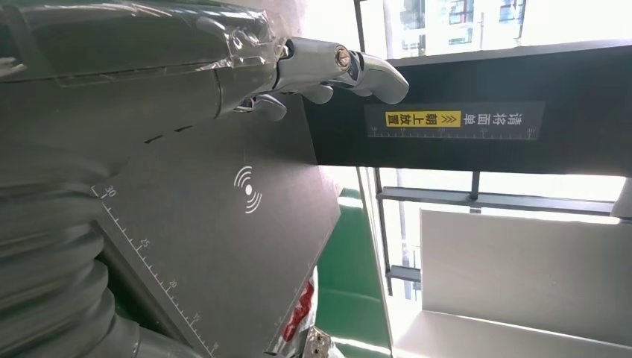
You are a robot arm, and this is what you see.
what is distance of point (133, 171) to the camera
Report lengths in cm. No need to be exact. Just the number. 23
